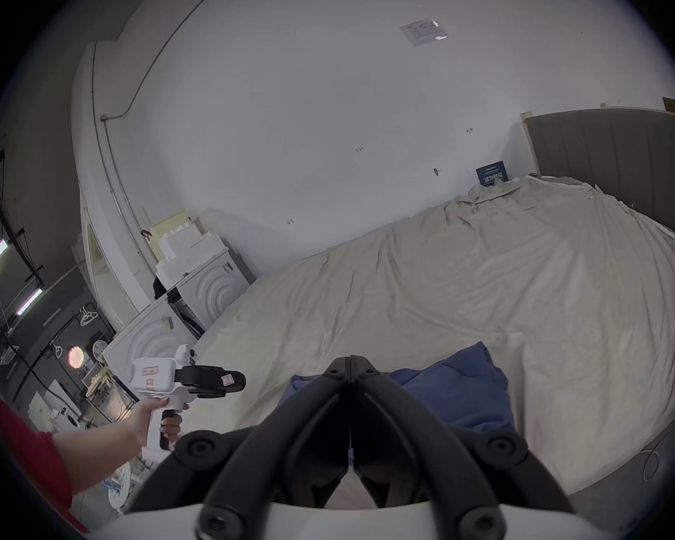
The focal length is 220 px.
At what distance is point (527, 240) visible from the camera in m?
0.428

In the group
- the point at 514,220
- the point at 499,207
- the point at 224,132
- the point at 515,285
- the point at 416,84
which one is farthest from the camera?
the point at 224,132

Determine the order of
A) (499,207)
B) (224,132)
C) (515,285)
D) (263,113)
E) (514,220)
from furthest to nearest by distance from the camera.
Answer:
1. (224,132)
2. (263,113)
3. (499,207)
4. (514,220)
5. (515,285)

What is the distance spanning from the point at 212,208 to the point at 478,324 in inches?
76.91

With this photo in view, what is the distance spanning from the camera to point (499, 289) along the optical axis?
379 millimetres

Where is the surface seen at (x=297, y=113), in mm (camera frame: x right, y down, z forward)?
(-248, -935, 1067)

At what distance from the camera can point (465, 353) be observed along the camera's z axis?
27.4 centimetres

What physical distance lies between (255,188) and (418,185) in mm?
1083

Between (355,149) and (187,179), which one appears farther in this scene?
(187,179)

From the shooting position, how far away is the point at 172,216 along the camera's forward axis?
140.1 cm

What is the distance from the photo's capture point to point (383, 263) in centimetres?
76.3

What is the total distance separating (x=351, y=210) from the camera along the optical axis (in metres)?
1.286

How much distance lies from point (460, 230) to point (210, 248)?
1.668 m

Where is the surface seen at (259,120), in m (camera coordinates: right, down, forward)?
(-0.523, -0.972, 1.143)

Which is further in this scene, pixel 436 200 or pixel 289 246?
pixel 289 246

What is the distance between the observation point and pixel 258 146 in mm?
1239

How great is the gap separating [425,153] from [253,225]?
128.3 centimetres

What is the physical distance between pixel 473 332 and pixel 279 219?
139.3 cm

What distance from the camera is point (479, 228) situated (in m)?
0.619

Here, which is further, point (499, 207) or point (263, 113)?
point (263, 113)

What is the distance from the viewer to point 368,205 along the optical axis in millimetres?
1240

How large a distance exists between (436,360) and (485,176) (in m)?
1.103

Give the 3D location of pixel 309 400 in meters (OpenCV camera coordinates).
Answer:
(-0.011, 0.048, 0.071)
